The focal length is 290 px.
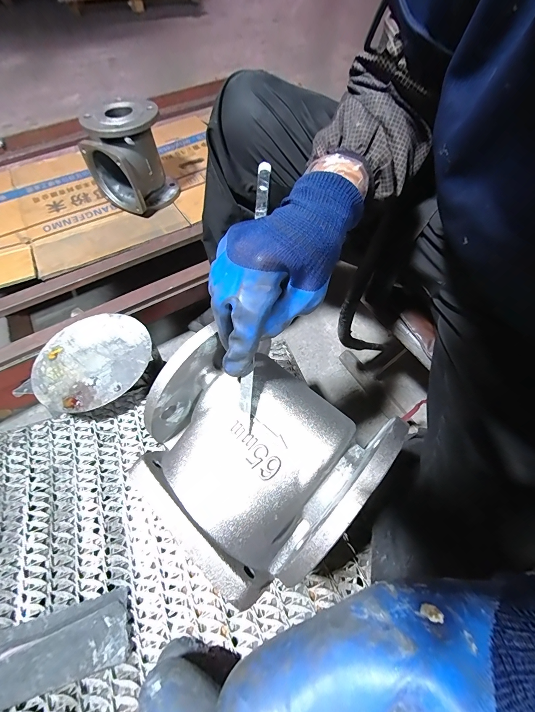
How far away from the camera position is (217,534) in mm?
222

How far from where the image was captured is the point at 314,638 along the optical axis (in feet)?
0.293

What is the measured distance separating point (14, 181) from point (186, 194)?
517mm

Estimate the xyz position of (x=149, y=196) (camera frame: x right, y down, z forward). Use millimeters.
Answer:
(-324, -441, 812)

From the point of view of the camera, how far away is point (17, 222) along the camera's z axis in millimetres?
801

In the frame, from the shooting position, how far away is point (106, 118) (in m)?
0.666

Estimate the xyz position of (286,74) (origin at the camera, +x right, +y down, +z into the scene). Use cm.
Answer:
(11.6, -167.7, 174.7)

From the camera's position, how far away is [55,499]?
0.376 meters

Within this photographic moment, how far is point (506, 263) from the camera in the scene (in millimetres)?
213

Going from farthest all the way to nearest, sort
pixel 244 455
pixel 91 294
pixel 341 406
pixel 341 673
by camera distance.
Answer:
1. pixel 91 294
2. pixel 341 406
3. pixel 244 455
4. pixel 341 673

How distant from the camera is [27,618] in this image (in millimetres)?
313

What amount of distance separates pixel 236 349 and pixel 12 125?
2001 millimetres

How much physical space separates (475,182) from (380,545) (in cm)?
27.9

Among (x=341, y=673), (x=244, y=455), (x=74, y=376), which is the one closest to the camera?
(x=341, y=673)

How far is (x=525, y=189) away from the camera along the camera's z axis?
7.57 inches

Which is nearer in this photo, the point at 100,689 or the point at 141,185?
the point at 100,689

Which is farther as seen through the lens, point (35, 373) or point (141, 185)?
point (141, 185)

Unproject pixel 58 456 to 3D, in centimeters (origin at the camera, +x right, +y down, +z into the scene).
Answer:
(-28.5, 13.7, 40.2)

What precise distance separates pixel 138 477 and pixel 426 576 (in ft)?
1.092

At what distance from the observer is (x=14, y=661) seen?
11.13 inches

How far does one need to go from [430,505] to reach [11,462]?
0.504m

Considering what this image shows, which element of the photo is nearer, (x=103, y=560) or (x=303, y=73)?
(x=103, y=560)

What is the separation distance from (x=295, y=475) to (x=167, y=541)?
8.43 inches
